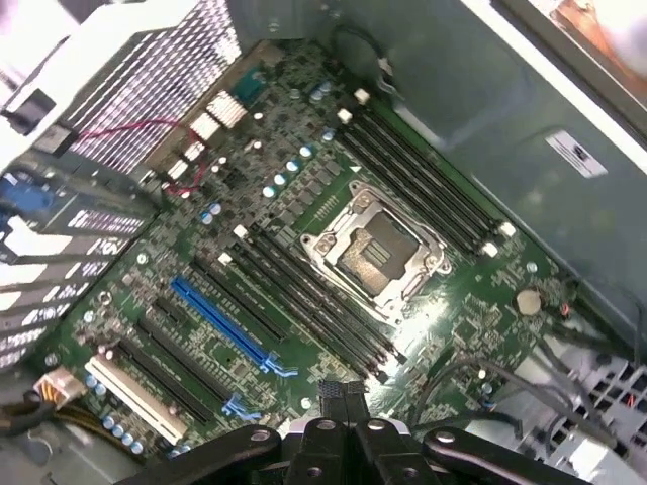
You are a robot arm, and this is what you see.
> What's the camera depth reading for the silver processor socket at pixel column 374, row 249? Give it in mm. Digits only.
308
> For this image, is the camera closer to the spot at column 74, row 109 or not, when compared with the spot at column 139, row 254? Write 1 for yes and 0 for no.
1
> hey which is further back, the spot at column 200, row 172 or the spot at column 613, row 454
spot at column 200, row 172
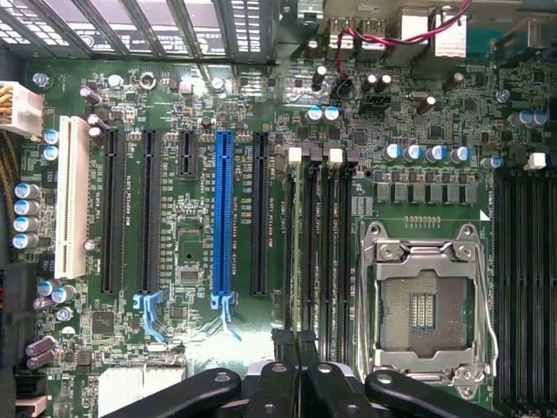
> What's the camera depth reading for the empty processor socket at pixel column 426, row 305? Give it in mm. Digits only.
199
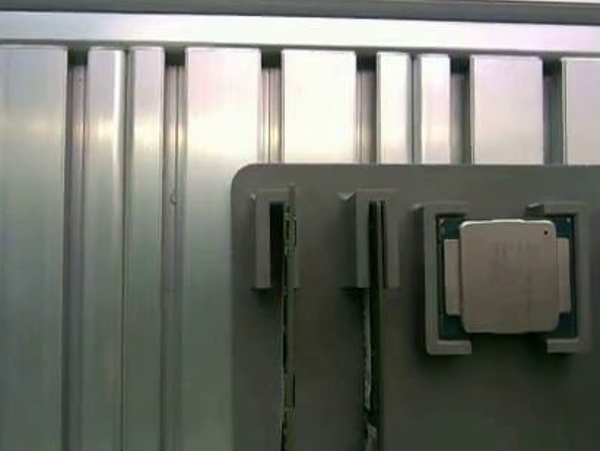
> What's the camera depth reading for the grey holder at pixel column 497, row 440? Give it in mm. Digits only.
228
